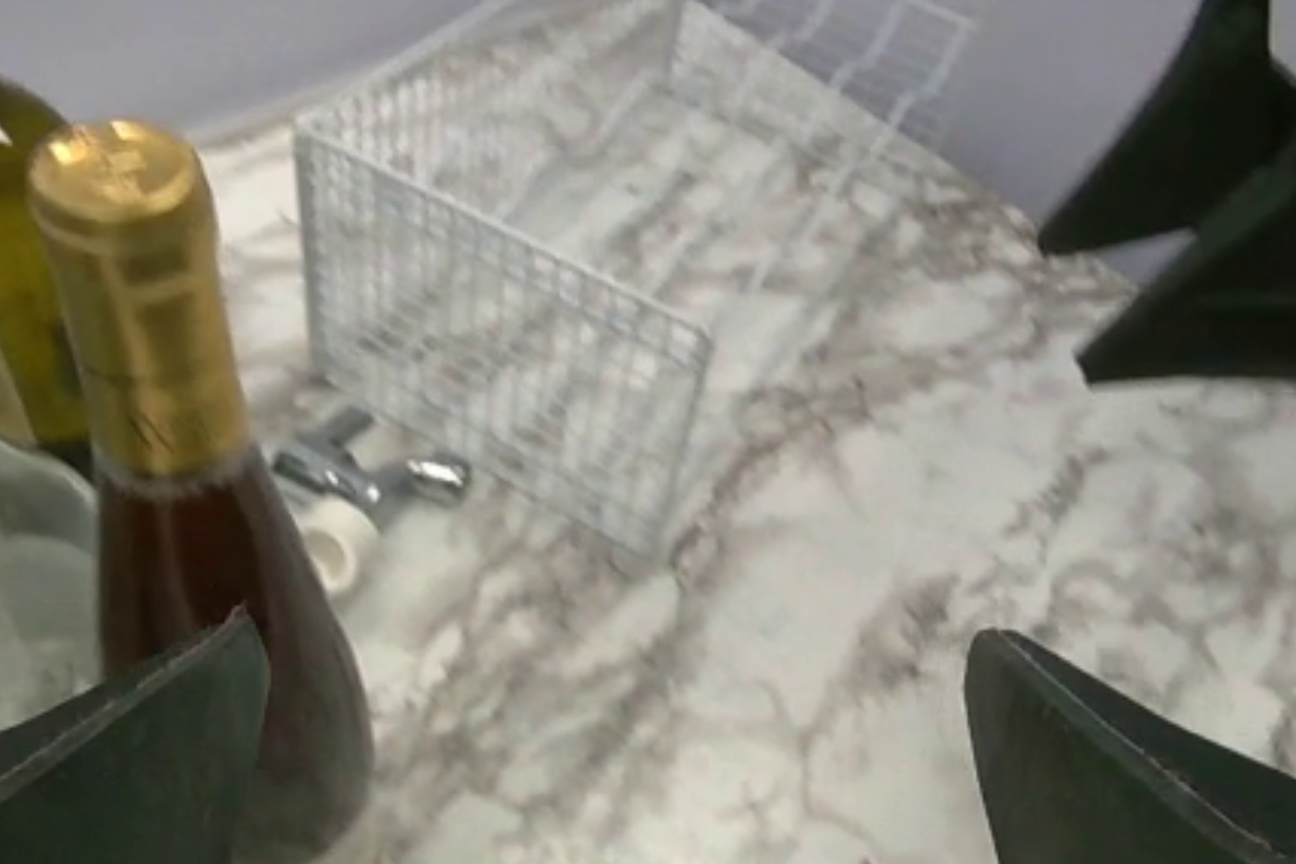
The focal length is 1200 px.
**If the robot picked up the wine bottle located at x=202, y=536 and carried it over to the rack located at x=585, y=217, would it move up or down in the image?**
up

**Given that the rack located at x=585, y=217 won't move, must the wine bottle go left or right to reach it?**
right

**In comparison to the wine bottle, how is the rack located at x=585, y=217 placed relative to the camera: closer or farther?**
farther

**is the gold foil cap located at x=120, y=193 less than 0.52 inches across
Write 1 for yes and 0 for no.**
0

